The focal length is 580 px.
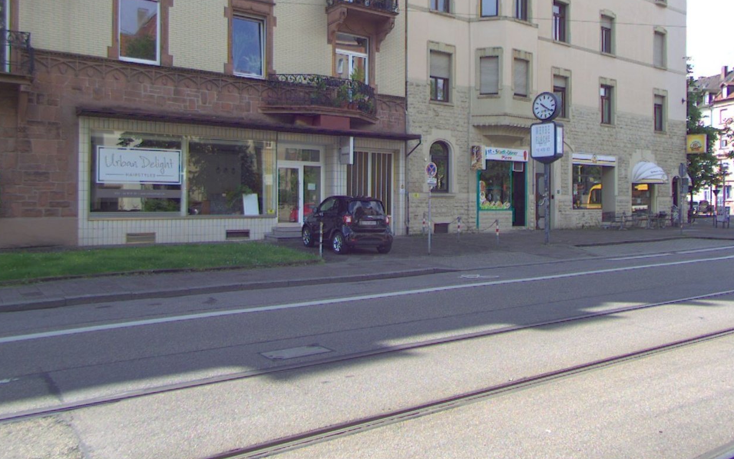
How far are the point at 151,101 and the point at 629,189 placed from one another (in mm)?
31191

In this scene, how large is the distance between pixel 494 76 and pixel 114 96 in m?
14.8

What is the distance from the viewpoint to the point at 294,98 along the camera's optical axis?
19.3 m

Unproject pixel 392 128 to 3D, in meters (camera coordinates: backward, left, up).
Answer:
(-20.71, -0.90, 3.49)

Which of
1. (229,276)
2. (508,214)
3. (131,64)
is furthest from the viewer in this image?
(508,214)

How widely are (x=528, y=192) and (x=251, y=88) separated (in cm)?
1391

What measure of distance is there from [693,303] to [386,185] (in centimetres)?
1420

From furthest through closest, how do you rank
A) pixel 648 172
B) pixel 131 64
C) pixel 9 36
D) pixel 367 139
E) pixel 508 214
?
pixel 648 172, pixel 508 214, pixel 367 139, pixel 131 64, pixel 9 36

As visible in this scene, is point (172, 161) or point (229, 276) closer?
point (229, 276)

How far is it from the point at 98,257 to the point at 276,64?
9.67 meters

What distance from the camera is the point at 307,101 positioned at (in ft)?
61.4

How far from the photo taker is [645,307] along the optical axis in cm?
820

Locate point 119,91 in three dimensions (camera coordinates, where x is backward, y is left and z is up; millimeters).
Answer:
(-15999, 7032, 3771)

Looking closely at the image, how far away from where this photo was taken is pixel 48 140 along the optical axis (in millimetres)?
15031

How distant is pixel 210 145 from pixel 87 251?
9.58 metres

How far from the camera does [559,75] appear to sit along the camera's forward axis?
27920 mm

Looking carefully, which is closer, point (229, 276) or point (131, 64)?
point (229, 276)

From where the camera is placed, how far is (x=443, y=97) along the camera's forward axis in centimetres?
2349

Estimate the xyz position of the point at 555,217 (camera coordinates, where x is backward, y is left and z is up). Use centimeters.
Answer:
(-2769, -885, 60)

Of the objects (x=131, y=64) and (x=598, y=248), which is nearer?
(x=131, y=64)

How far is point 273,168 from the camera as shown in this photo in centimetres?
1934

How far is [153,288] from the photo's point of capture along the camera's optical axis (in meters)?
9.79

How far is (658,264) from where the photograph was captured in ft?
46.8
